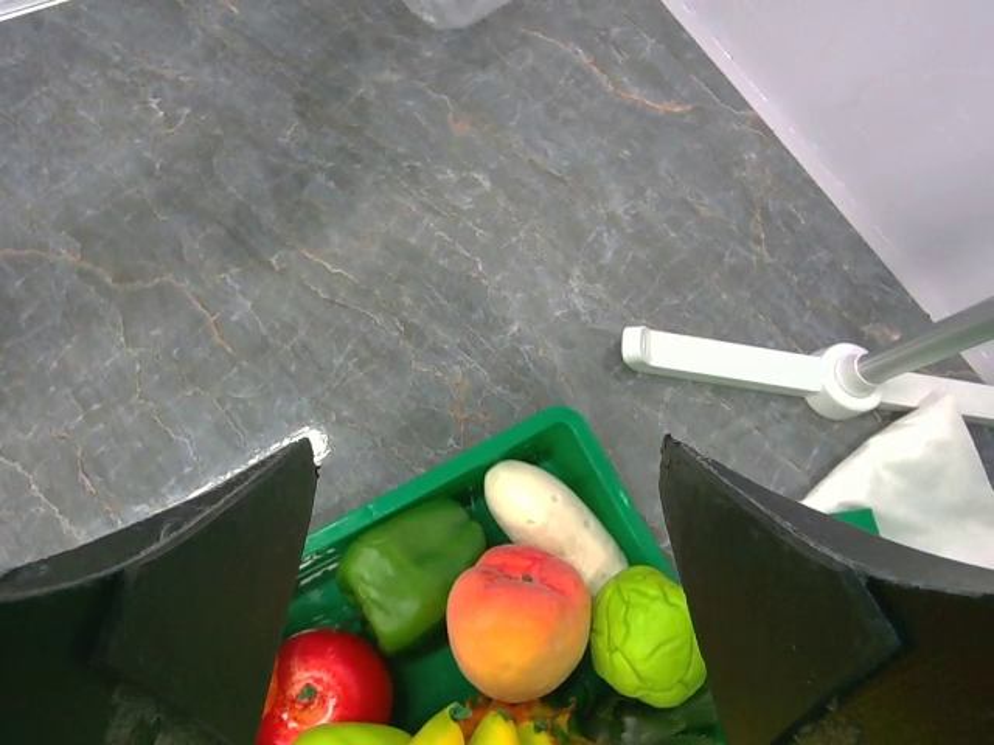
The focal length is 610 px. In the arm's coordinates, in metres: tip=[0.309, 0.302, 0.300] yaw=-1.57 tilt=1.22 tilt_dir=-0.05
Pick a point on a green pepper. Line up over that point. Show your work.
Green pepper: pixel (398, 570)
Where the gripper would land: (433, 540)
Gap right in the image ≈ -0.020 m
Gap up in the image ≈ -0.017 m
Image right, in the arm's axes = (cos(yaw), sin(yaw)) = (cos(-1.57), sin(-1.57)) = (0.001, -1.000)
Image up, in the arm's axes = (-sin(yaw), cos(yaw)) = (1.000, 0.001)
Move = gap right × image right + gap up × image up = -0.020 × (0.001, -1.000) + (-0.017) × (1.000, 0.001) = (-0.017, 0.020) m
Target = tip + move = (0.309, 0.302) + (-0.017, 0.020) = (0.292, 0.322) m
Distance to move = √((-0.017)² + 0.020²) = 0.026 m
Lined up before moving (within 0.02 m)? 0.026 ≥ 0.02, so no
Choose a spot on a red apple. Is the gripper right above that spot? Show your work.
Red apple: pixel (330, 674)
Where the gripper would land: (433, 540)
Gap right in the image ≈ -0.053 m
Gap up in the image ≈ -0.070 m
Image right, in the arm's axes = (cos(yaw), sin(yaw)) = (cos(-1.57), sin(-1.57)) = (0.001, -1.000)
Image up, in the arm's axes = (-sin(yaw), cos(yaw)) = (1.000, 0.001)
Move = gap right × image right + gap up × image up = -0.053 × (0.001, -1.000) + (-0.070) × (1.000, 0.001) = (-0.070, 0.053) m
Target = tip + move = (0.309, 0.302) + (-0.070, 0.053) = (0.239, 0.355) m
Distance to move = √((-0.070)² + 0.053²) = 0.088 m
Lined up (within 0.02 m)? 0.088 ≥ 0.02, so no
